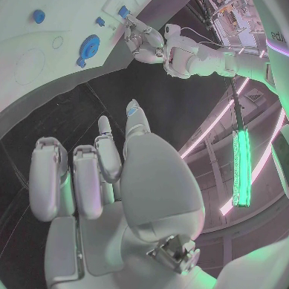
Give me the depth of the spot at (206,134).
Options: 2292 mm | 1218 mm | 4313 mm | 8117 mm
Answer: 2292 mm
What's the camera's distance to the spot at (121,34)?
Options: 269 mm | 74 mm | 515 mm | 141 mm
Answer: 269 mm
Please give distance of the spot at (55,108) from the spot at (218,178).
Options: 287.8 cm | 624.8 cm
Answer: 287.8 cm
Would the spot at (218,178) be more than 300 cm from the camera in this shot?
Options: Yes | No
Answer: No
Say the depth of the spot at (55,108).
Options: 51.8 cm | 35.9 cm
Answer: 51.8 cm
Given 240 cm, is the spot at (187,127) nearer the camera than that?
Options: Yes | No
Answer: Yes
